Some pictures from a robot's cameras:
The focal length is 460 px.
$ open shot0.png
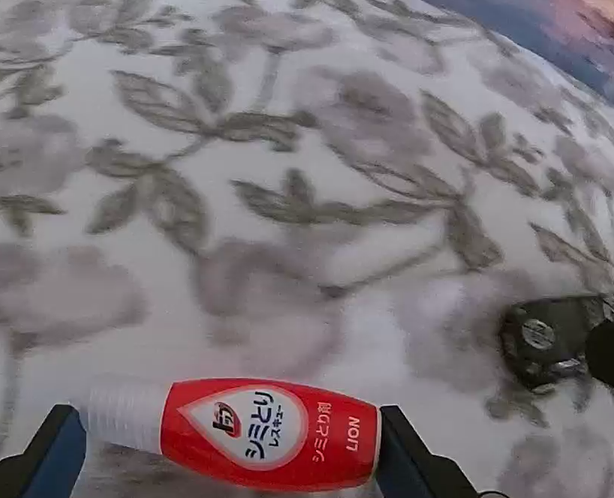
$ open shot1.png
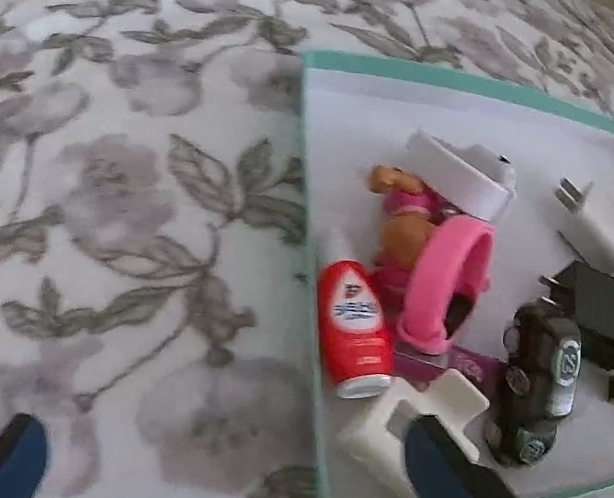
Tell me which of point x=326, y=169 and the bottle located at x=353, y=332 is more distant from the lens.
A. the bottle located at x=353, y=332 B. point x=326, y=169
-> B. point x=326, y=169
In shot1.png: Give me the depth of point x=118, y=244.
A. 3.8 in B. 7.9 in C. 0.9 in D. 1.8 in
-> B. 7.9 in
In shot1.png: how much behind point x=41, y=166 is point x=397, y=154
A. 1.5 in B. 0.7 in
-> A. 1.5 in
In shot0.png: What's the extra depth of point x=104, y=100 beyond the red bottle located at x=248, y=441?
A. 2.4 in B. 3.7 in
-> B. 3.7 in
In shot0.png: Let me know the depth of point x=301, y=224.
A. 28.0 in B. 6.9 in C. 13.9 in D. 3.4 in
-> B. 6.9 in
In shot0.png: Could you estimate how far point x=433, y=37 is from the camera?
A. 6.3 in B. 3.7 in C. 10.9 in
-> C. 10.9 in
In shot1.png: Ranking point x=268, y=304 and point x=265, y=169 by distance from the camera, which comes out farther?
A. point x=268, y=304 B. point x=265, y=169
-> B. point x=265, y=169
